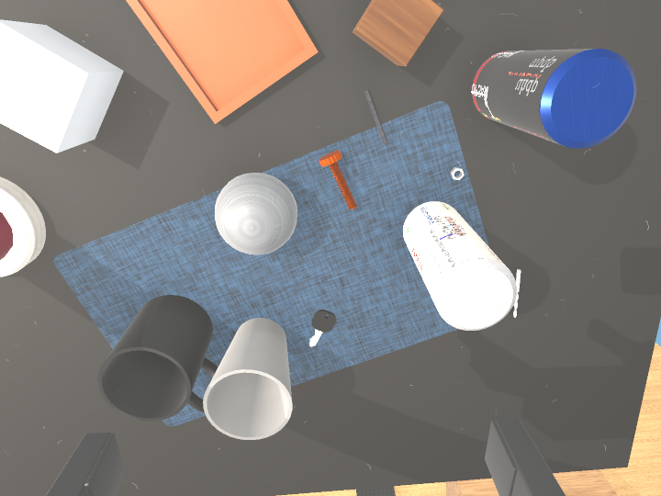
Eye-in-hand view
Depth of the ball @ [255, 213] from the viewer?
The ball @ [255, 213] is at a depth of 34.6 cm.
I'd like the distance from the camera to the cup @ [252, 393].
Seen from the camera, the cup @ [252, 393] lies at a depth of 42.9 cm.
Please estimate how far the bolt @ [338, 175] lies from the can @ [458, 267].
The straight-line distance between the bolt @ [338, 175] and the can @ [458, 267] is 14.2 cm.
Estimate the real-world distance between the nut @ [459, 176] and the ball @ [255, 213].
In the real scene, the nut @ [459, 176] and the ball @ [255, 213] are separated by 18.0 cm, point to point.
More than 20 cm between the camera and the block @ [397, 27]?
Yes
